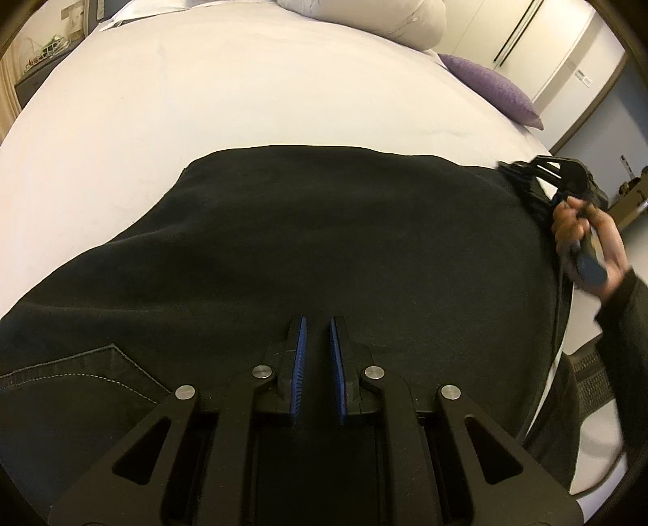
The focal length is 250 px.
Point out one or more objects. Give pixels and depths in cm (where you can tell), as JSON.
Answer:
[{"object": "stitched back pocket", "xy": [101, 372]}, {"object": "white pillow", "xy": [372, 16]}, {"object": "dark sleeve", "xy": [623, 344]}, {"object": "white bed", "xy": [202, 81]}, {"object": "purple cushion", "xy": [493, 89], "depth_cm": 54.8}]

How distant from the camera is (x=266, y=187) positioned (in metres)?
0.160

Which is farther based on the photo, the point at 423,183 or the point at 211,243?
the point at 423,183

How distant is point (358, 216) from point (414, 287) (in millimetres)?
59

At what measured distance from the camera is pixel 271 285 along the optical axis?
12.9cm

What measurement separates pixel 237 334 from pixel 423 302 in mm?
107

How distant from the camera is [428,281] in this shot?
0.148m

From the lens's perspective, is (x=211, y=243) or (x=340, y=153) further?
(x=340, y=153)

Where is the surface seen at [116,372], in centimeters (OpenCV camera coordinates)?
(-10.3, 5.5, 8.7)

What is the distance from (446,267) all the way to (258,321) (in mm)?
125

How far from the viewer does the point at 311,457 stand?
94 millimetres

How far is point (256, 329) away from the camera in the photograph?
0.117m

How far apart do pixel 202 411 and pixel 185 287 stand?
0.077m

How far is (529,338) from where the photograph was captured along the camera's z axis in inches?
5.40

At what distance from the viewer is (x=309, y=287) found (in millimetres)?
133

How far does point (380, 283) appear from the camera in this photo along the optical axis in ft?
0.466

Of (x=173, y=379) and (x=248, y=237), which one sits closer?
(x=173, y=379)

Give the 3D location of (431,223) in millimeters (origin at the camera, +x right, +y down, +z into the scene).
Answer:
(83, -30, 171)
